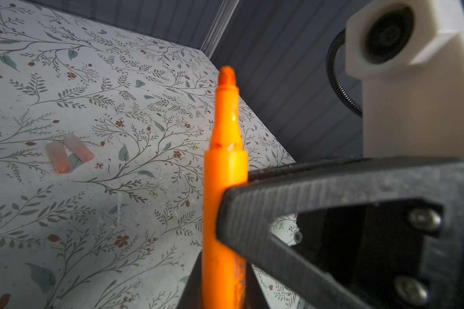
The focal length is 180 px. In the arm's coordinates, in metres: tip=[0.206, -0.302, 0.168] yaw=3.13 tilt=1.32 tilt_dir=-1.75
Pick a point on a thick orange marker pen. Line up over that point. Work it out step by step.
Thick orange marker pen: pixel (225, 165)
Going straight down, the gripper lands at: (219, 262)
Offset right in the picture ≈ -0.031 m (measured parallel to the ground, though from here the point appears right of the landing spot)
Offset up in the picture ≈ 0.006 m
Picture right, in the arm's axes = (cos(yaw), sin(yaw)) = (cos(3.13), sin(3.13)) = (-1.000, 0.012)
Picture up, in the arm's axes = (-sin(yaw), cos(yaw)) = (-0.012, -1.000)
Move = offset right × picture right + offset up × picture up = -0.031 × (-1.000, 0.012) + 0.006 × (-0.012, -1.000) = (0.031, -0.006) m
Goal = tip + move = (0.206, -0.302) + (0.031, -0.006) = (0.237, -0.308) m
Distance to move = √(0.031² + (-0.006)²) = 0.032 m
Lined up before moving (within 0.02 m)? 0.032 ≥ 0.02, so no
